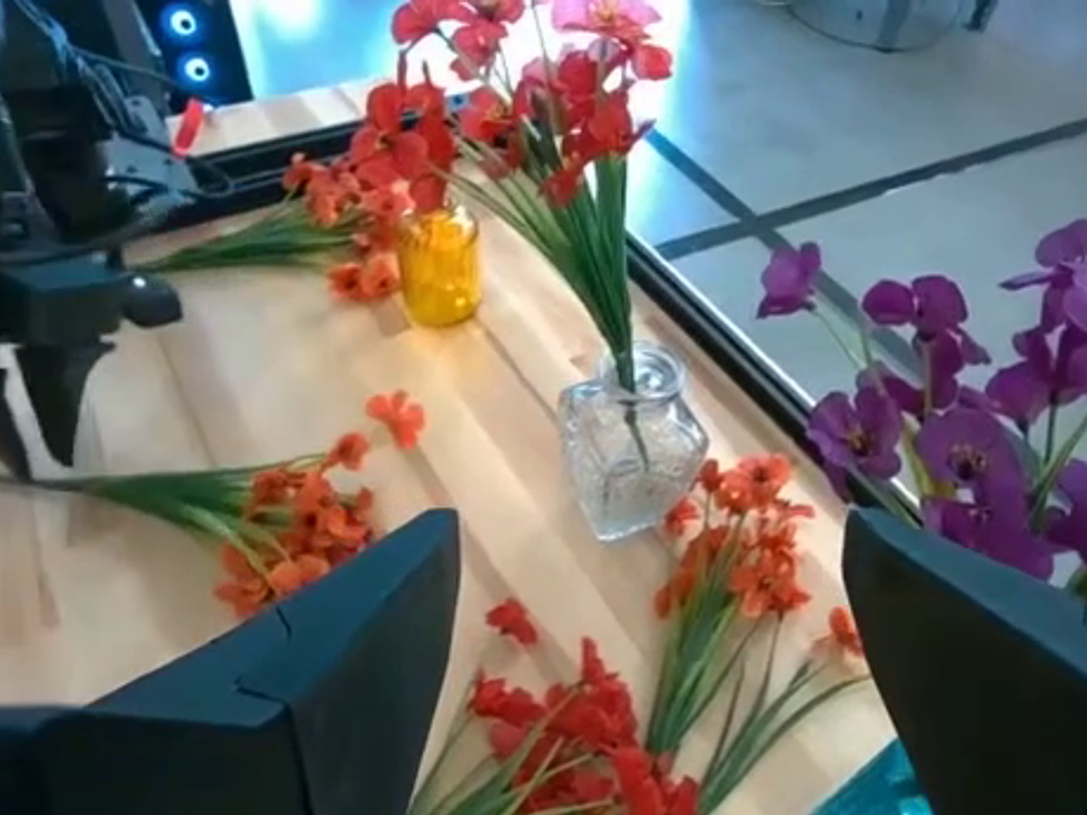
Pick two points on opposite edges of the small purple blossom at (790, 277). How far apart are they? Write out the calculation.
Physical size: about 2.2 cm
Edges: (786, 312), (794, 248)
Size in the image = sqrt((794 - 786)^2 + (312 - 248)^2) = 64 px
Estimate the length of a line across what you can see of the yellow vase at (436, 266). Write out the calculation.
Physical size: about 5.8 cm
Edges: (401, 269), (479, 263)
Size in the image = sqrt((479 - 401)^2 + (269 - 263)^2) = 78 px
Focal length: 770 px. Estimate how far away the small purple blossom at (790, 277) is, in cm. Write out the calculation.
Distance = focal length * physical size / size in the image = 770 * 2.2 / 64 = 26.5 cm
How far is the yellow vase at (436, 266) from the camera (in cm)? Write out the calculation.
Distance = focal length * physical size / size in the image = 770 * 5.8 / 78 = 57.3 cm
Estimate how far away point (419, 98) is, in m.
0.301
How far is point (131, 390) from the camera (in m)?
0.526
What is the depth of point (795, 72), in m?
2.950
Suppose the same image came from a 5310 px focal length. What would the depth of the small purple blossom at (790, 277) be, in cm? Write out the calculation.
Distance = focal length * physical size / size in the image = 5310 * 2.2 / 64 = 182.5 cm
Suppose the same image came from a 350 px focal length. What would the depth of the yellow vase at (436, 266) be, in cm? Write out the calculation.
Distance = focal length * physical size / size in the image = 350 * 5.8 / 78 = 26.0 cm
